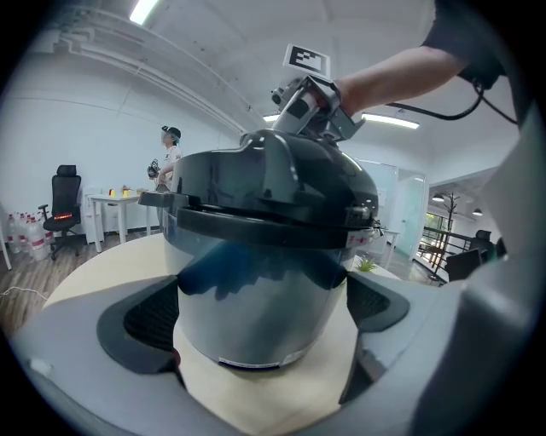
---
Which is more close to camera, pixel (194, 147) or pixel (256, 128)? pixel (194, 147)
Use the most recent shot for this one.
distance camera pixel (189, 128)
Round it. 2.4 metres
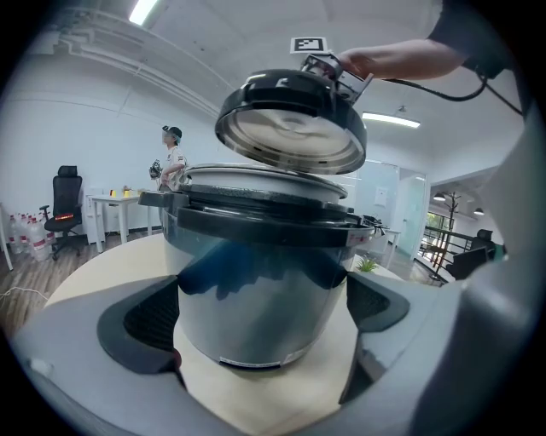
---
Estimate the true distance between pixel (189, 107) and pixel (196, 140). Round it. 0.8 metres
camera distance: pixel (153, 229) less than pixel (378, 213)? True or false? true
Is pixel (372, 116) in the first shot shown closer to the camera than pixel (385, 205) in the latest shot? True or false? true
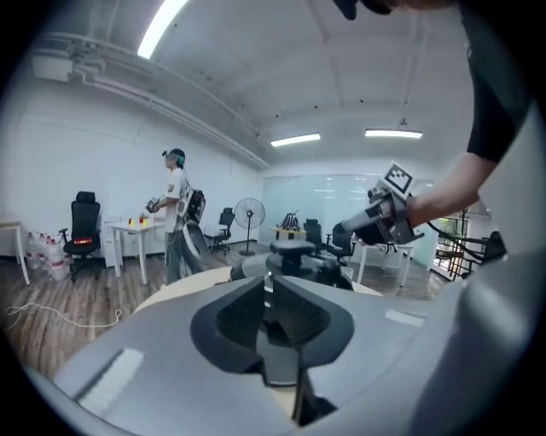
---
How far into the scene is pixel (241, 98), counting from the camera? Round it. 2.5 metres
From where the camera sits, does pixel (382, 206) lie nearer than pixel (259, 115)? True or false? true
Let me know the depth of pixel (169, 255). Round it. 1.2 metres
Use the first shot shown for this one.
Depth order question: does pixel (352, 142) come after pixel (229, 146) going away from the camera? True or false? false
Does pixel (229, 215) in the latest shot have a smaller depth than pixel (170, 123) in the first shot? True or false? false
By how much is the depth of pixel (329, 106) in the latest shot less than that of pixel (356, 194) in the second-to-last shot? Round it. 0.7 metres
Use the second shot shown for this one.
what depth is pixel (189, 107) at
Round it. 2.2 metres
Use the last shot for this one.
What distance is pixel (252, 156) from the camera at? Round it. 3.7 metres
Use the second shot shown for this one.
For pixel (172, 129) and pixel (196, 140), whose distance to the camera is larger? pixel (196, 140)
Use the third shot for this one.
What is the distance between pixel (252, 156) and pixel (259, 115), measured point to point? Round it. 1.3 metres
